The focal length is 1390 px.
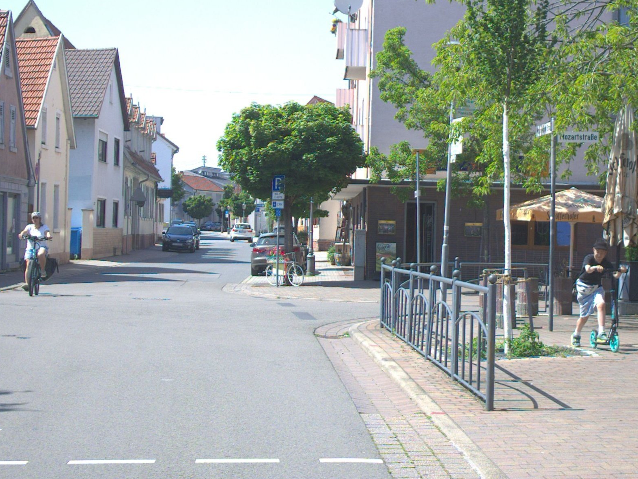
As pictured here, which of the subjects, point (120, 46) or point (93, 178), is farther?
point (120, 46)

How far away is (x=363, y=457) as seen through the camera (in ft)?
28.5

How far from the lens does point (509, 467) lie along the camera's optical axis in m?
8.47

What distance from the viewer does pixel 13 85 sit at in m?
39.7

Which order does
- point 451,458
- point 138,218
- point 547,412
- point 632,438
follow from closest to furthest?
point 451,458 → point 632,438 → point 547,412 → point 138,218

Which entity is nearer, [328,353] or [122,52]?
[328,353]

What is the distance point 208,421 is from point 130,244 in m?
54.5

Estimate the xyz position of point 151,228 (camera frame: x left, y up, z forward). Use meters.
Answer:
(9.18, 0.58, 75.93)

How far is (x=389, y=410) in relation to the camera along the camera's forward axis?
1147 centimetres

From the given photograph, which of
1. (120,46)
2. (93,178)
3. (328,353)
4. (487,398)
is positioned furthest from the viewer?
(120,46)

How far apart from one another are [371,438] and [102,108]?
48.6 meters

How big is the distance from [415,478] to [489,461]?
0.82m

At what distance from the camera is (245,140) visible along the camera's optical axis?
127 feet

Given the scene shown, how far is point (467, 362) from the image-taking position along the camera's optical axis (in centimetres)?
1491

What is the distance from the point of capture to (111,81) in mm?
59017

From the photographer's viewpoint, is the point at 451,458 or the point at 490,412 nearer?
the point at 451,458

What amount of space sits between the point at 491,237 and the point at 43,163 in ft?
47.0

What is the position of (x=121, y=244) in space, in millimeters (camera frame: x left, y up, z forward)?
(8743, -220, 61461)

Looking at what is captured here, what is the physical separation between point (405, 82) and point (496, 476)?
1060 inches

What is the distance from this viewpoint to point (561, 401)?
11.4 meters

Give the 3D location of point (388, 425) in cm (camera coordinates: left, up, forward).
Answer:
(-51, -136, 1031)

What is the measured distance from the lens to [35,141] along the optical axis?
43.0 metres

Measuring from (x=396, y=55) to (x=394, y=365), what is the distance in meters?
21.4
